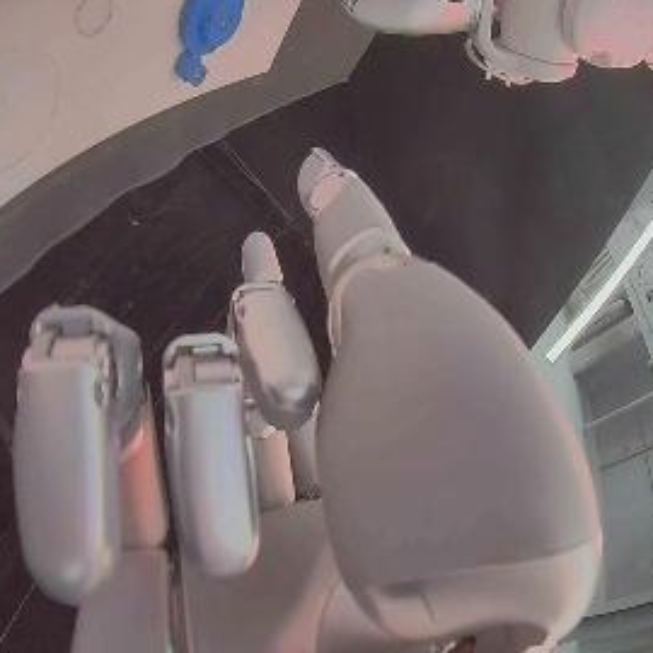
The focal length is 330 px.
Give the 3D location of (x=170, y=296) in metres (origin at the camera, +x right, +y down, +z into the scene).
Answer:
(-0.367, -0.054, 0.719)

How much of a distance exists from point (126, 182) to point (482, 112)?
985 millimetres

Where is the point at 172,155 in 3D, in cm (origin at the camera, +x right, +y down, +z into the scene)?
(-17.0, -14.6, 31.6)

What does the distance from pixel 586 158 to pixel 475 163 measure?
1.474 feet

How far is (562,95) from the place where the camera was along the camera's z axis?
0.780 metres

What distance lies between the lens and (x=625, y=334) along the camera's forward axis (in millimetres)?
2034

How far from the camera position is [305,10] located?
32.3 centimetres

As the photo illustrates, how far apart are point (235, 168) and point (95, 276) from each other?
42.4cm

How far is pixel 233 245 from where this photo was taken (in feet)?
2.698

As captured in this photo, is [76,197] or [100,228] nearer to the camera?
[76,197]

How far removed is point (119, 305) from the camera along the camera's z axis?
64.3 centimetres

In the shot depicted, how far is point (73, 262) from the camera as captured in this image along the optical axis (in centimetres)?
57.8

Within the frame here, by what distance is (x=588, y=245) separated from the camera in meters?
0.990

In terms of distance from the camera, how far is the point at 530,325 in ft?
3.770

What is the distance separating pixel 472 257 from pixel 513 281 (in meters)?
0.194

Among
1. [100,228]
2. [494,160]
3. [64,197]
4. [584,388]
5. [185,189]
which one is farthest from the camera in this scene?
[584,388]

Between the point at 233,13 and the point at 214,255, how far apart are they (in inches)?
24.74

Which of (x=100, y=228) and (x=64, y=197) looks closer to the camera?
(x=64, y=197)

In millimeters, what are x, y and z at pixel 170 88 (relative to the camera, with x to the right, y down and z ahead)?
(-135, -159, 230)

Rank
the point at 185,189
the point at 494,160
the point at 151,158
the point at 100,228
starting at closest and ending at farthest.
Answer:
1. the point at 151,158
2. the point at 100,228
3. the point at 185,189
4. the point at 494,160

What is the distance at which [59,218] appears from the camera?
0.208 m

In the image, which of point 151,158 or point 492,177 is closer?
point 151,158

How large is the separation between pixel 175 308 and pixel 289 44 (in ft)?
1.786
